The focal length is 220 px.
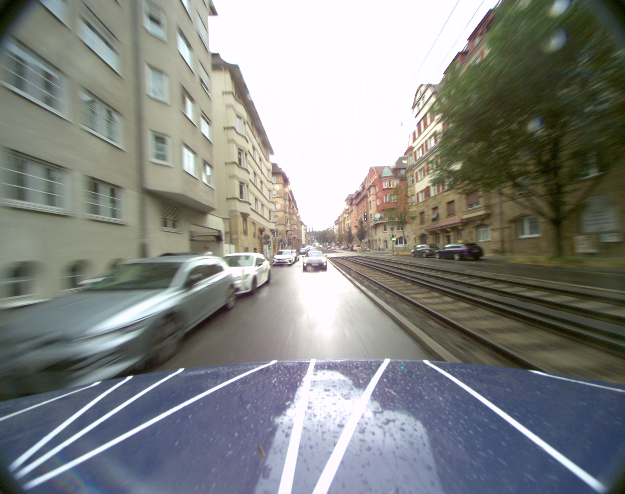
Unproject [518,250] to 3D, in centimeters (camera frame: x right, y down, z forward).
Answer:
(1639, 8, 1760)

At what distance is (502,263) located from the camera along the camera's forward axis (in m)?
15.2

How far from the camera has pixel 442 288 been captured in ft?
26.4

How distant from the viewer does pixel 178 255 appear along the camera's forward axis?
10.9m

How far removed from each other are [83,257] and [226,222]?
13377 mm

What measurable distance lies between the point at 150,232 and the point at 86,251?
8.97ft

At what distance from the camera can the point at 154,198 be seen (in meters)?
9.42

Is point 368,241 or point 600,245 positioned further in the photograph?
point 368,241

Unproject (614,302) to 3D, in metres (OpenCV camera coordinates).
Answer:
(7.61, 1.34, 5.54)

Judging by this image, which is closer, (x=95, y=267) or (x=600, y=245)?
(x=95, y=267)

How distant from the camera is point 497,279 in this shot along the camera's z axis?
9145 mm

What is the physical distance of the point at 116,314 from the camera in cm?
287

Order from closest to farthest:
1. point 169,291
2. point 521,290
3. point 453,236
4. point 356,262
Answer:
point 169,291, point 521,290, point 356,262, point 453,236

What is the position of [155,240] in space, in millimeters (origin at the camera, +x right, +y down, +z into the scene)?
(-6744, -366, 9375)

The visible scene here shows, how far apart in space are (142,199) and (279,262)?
11949 millimetres

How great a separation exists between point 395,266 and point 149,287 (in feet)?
53.9

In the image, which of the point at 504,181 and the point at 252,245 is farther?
the point at 252,245

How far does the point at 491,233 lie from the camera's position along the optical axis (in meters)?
20.3

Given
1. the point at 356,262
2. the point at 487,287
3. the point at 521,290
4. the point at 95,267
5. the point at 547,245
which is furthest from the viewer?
the point at 356,262

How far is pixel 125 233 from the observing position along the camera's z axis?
7.89 metres

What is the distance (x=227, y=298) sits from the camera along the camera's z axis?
18.2 feet

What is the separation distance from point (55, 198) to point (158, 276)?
4372 millimetres

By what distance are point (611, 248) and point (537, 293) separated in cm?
1098
